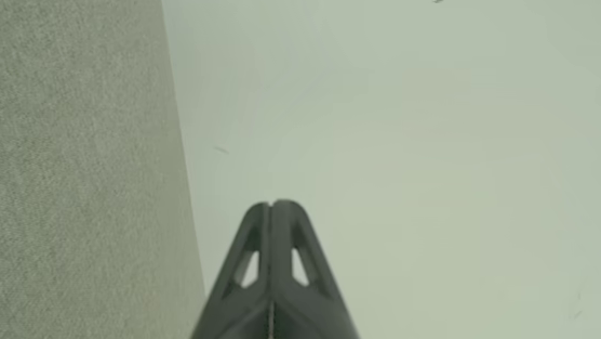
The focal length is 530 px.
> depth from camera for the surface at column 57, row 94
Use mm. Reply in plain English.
249 millimetres.
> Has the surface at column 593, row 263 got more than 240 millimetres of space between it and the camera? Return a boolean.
True
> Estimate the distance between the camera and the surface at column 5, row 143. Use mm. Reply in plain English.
205 millimetres or so.
